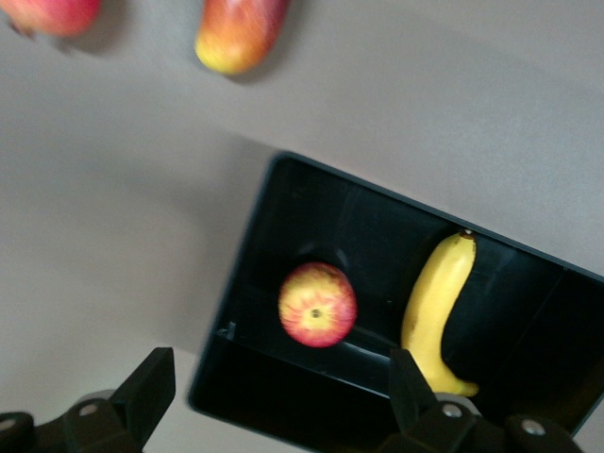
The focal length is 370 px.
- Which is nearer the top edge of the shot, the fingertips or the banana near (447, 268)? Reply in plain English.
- The banana near (447, 268) is nearer the top of the shot than the fingertips.
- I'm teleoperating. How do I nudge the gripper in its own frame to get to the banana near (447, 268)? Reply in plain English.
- Move the gripper 14.2 cm to the right, 1.2 cm up and 17.4 cm forward.
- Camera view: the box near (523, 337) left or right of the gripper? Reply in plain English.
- That's right.
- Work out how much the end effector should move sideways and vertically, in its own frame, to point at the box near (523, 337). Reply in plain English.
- In gripper coordinates, pointing the fingers straight at the box near (523, 337) calls for a shift of 24.6 cm to the right and 7.3 cm down.
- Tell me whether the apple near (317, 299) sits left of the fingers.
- No.
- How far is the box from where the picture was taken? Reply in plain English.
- 39.2 cm from the camera.
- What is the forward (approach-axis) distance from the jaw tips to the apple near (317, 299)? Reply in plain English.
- 15.6 cm ahead.
